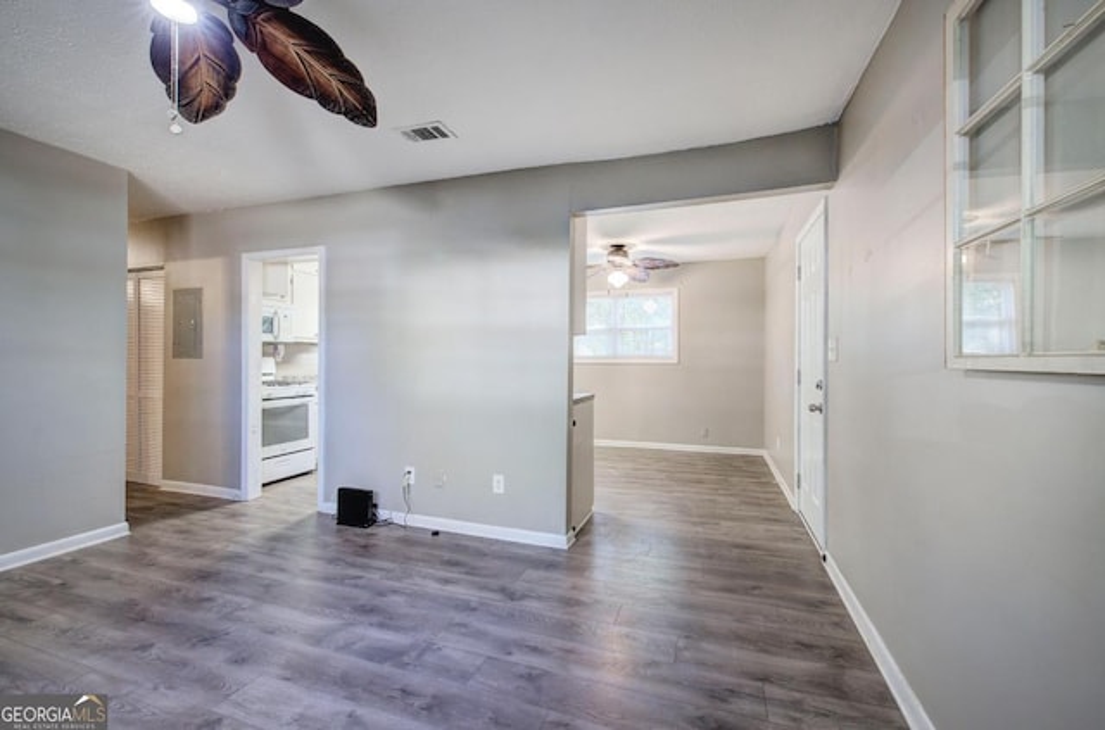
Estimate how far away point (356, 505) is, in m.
3.436
